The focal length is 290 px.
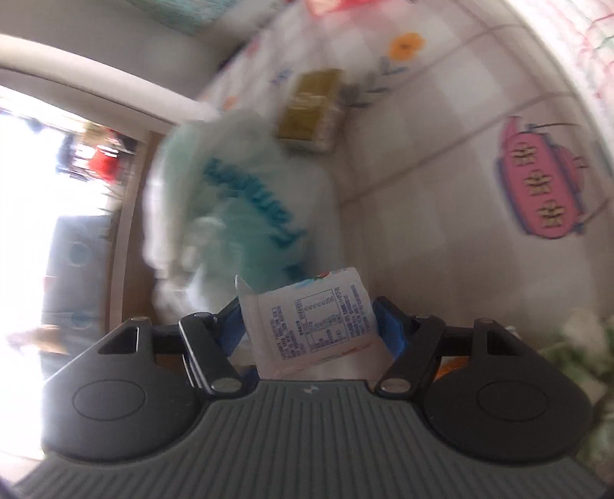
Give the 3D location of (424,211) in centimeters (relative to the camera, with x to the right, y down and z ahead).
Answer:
(6.9, -1.4, 16.5)

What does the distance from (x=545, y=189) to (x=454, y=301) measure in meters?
0.080

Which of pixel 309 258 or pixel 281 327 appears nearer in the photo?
pixel 281 327

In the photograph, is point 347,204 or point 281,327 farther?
point 347,204

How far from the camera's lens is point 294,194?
8.75 inches

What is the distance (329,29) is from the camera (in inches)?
11.29

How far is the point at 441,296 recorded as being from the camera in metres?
0.145

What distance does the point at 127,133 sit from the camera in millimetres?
1547

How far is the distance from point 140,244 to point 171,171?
0.463ft

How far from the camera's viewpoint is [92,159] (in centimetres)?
178.4

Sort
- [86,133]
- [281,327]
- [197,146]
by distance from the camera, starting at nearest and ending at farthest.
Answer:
[281,327] < [197,146] < [86,133]

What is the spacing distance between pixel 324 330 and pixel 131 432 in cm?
8.6

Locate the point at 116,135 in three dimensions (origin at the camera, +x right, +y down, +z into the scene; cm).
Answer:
(-145.3, -73.5, 169.2)

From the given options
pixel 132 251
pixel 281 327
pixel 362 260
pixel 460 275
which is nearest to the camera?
pixel 281 327

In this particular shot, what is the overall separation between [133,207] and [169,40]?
6.028 feet

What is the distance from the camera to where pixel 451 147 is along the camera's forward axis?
0.159m

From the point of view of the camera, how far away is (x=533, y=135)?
0.120m

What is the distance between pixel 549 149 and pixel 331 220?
0.160 m

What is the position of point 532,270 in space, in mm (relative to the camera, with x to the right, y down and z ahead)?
(111, 18, 112)

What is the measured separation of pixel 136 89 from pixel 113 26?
529 mm

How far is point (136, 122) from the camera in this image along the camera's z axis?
1.562 m

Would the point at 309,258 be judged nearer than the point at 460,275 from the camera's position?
No

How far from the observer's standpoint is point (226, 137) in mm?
236
